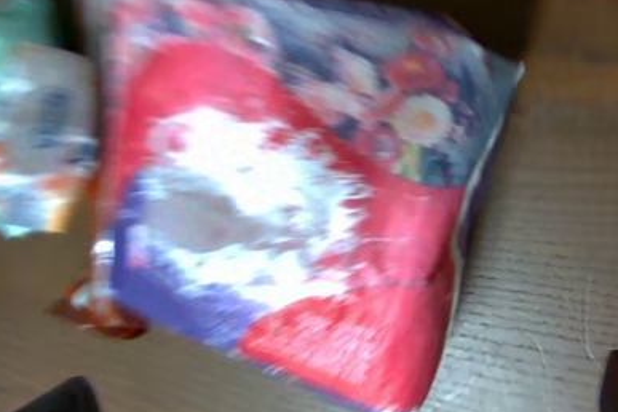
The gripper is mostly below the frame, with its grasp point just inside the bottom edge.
jaw tip to the green packet distance	0.15 m
